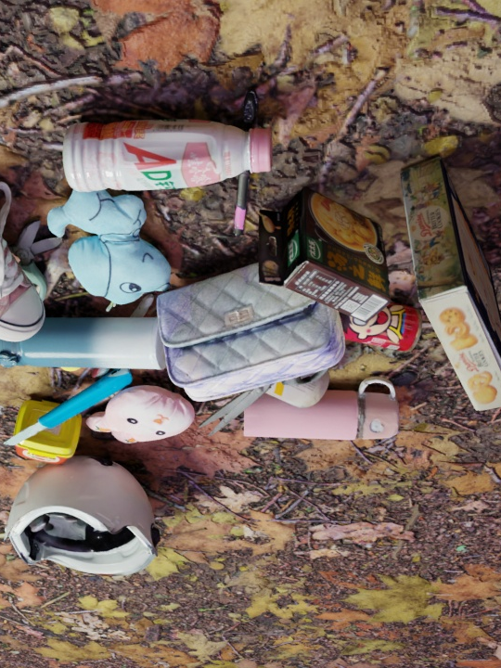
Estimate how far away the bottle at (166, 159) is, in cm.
82.1
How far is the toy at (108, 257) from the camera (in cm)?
94.8
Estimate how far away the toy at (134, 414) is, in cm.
119.4
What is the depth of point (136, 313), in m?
1.083
